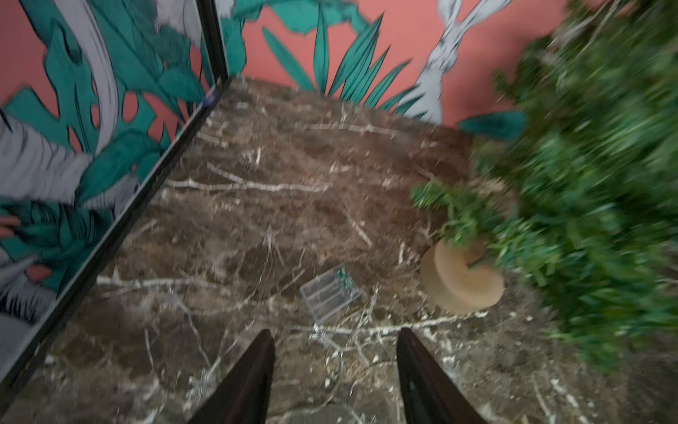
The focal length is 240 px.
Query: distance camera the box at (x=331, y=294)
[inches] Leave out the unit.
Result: 13.8
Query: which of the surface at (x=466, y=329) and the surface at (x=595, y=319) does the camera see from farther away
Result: surface at (x=466, y=329)
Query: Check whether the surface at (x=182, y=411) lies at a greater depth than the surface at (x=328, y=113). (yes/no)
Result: no
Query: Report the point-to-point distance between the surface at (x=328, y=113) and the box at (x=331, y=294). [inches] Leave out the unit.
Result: 16.0
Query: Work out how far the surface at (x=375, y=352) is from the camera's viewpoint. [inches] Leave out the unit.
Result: 12.5
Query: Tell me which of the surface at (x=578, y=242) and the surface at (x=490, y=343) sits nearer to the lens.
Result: surface at (x=578, y=242)
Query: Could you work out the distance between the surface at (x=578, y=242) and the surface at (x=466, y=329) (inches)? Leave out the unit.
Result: 9.3
